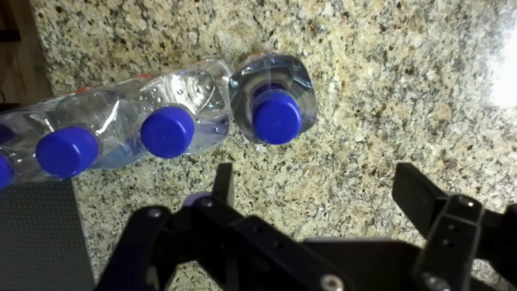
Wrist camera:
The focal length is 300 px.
Counting sideways only, which of the bottle at pixel (x=257, y=107) or the blue screw cap at pixel (x=167, y=128) sits farther from the left side of the frame? The bottle.
If this photo were flipped left to right, would the blue screw cap at pixel (x=167, y=128) appear to the left or right of the bottle at pixel (x=257, y=107)? Right.
